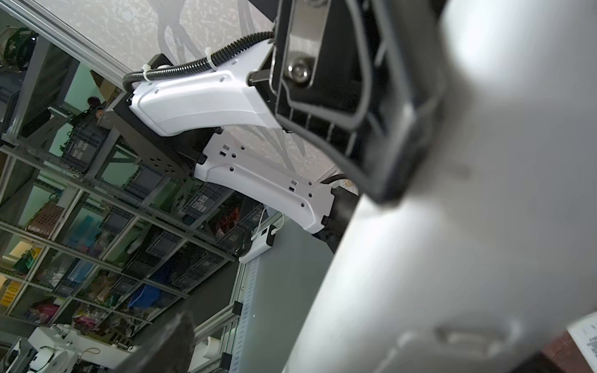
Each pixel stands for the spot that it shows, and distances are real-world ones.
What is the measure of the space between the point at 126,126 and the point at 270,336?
0.517m

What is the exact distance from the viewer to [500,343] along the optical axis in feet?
0.169

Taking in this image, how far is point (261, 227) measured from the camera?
0.960 meters

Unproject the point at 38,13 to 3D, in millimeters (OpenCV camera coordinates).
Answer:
(-508, -324, 621)

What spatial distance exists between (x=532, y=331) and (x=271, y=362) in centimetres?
65.5

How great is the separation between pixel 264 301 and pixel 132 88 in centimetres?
57.2

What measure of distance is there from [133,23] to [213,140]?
0.413 metres

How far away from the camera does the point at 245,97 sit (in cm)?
25.3

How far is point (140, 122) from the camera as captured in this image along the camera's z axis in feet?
1.080

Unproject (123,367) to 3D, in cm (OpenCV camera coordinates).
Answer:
(-4.2, 4.1, 8.0)

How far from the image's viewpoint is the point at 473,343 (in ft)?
0.176

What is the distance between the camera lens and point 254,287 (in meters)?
0.843

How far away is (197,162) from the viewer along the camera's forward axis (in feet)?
1.246

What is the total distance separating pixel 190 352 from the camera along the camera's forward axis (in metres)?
0.101

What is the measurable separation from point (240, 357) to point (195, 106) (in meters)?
0.619

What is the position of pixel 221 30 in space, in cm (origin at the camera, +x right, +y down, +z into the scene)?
(-15.7, -30.7, 61.2)

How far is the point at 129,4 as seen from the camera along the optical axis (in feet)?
1.966
